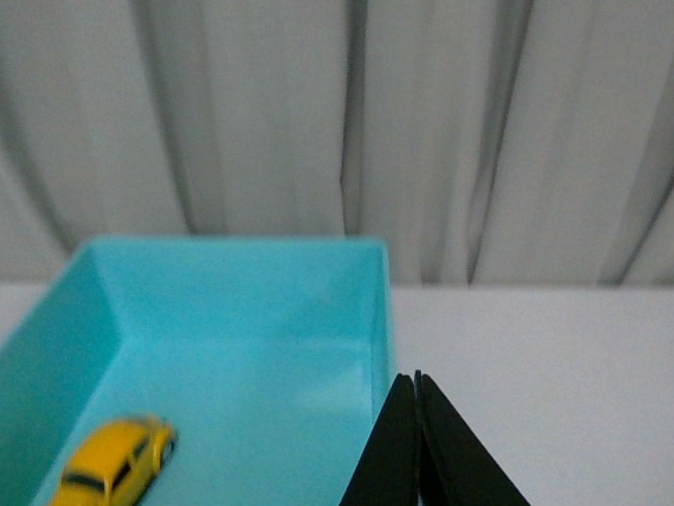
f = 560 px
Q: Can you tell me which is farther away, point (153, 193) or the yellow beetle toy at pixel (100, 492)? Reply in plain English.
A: Depth comparison of point (153, 193) and the yellow beetle toy at pixel (100, 492): the farther is point (153, 193).
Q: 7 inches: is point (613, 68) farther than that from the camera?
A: yep
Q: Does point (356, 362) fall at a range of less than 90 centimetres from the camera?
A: yep
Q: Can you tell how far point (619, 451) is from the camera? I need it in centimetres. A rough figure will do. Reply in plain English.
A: In camera coordinates, point (619, 451) has a depth of 39 centimetres.
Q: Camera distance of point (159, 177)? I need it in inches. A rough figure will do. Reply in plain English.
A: In this image, the depth of point (159, 177) is roughly 19 inches.
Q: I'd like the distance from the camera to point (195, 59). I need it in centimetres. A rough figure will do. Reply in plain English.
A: The distance between the lens and point (195, 59) is 44 centimetres.
